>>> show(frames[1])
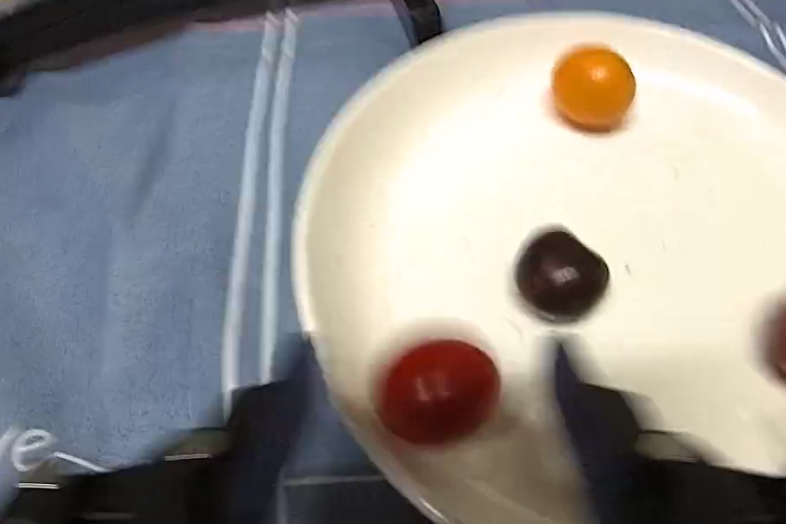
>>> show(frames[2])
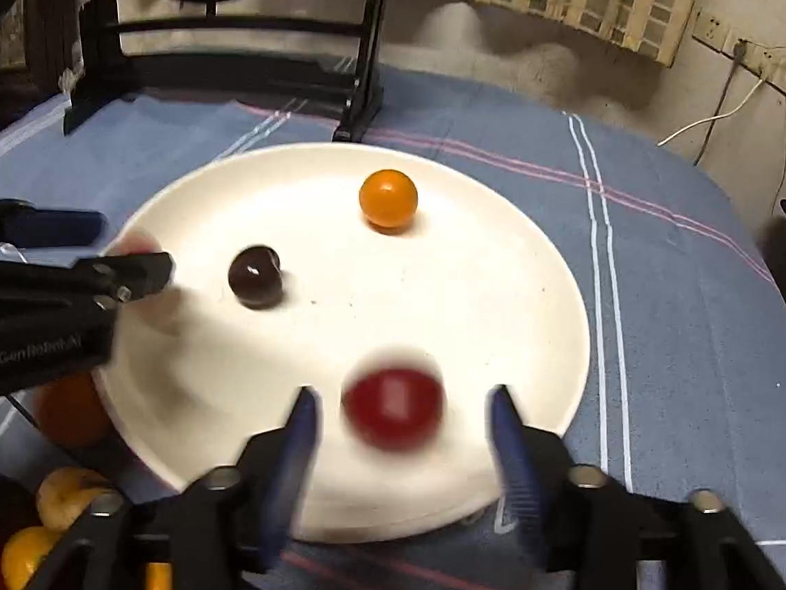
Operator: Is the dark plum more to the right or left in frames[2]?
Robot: left
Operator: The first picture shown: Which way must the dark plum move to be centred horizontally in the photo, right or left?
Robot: left
